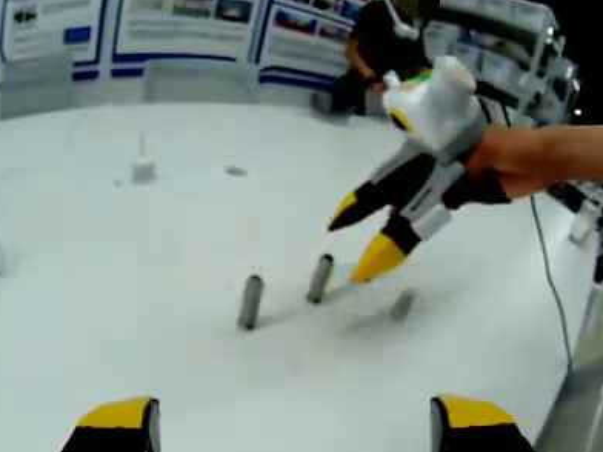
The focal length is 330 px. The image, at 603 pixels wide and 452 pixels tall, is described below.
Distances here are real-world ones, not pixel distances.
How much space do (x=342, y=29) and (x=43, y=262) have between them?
107.99 inches

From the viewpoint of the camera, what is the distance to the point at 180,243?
1.196 feet

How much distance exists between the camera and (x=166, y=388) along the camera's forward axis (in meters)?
0.210

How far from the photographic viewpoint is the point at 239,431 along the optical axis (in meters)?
0.196

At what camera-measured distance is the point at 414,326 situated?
1.095 ft

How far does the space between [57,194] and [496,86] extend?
2624 mm

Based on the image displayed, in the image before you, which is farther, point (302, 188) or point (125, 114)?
point (125, 114)

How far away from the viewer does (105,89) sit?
166.1 cm

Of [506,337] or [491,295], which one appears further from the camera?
[491,295]

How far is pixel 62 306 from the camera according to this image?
239 mm

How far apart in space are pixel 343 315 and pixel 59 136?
719 millimetres

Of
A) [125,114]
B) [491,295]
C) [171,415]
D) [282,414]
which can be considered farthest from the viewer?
[125,114]

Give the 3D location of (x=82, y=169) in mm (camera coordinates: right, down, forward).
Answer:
(-373, -103, 464)

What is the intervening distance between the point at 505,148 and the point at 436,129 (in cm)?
6.7

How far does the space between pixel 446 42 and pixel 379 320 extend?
112.03 inches

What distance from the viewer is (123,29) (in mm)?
1510

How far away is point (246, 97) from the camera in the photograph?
113.8 centimetres

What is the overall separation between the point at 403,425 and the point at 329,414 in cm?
6.6

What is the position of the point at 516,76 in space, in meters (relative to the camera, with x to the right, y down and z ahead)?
(1.711, -1.227, 1.997)

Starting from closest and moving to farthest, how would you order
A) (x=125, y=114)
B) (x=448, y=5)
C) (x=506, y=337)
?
(x=506, y=337), (x=125, y=114), (x=448, y=5)

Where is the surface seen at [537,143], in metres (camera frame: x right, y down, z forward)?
(0.203, -0.074, 0.221)

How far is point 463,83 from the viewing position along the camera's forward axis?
0.208m

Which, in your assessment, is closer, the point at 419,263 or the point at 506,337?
the point at 506,337
